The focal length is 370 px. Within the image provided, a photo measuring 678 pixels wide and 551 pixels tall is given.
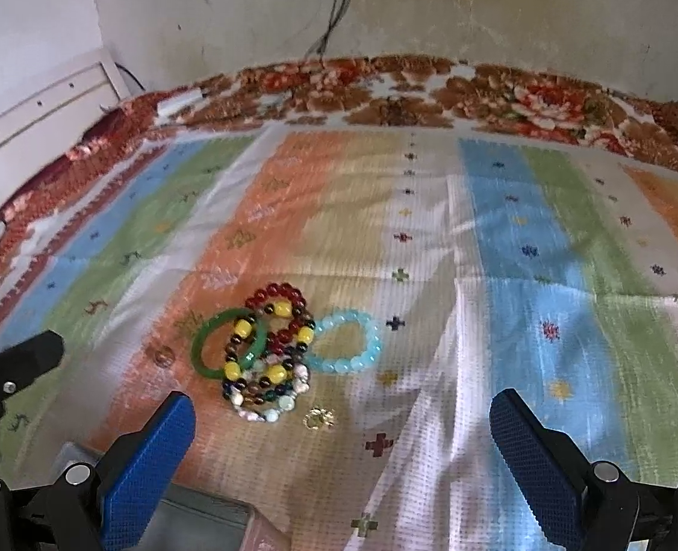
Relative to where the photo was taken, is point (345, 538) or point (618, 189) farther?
point (618, 189)

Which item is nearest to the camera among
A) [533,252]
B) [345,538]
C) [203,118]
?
[345,538]

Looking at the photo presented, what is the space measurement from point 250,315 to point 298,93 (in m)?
0.730

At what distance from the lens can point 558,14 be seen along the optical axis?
2.128ft

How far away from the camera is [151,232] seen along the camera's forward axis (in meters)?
0.466

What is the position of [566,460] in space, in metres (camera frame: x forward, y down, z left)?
(0.068, 0.043, -0.054)

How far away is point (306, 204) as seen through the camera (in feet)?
1.558

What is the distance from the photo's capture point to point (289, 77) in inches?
35.93

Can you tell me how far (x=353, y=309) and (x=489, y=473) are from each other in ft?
0.584

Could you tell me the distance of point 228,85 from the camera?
0.955 m

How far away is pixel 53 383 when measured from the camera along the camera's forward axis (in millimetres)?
277

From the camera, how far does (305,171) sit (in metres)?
0.548

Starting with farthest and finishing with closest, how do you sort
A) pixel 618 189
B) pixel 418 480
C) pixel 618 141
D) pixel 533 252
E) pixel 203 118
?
pixel 203 118, pixel 618 141, pixel 618 189, pixel 533 252, pixel 418 480

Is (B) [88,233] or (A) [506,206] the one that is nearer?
(A) [506,206]

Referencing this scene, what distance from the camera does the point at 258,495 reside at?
20.8cm

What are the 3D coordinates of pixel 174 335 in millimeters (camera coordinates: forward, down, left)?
(324, 55, 156)

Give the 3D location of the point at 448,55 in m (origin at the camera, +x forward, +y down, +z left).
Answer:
(0.826, -0.587, -0.285)

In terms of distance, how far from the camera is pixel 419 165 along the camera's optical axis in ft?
1.765

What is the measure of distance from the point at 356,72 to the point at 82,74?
36.40 inches

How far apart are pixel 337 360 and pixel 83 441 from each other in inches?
9.07

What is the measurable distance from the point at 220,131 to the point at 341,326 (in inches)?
24.83

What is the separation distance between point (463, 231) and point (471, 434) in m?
0.241

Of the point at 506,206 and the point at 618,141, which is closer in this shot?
the point at 506,206
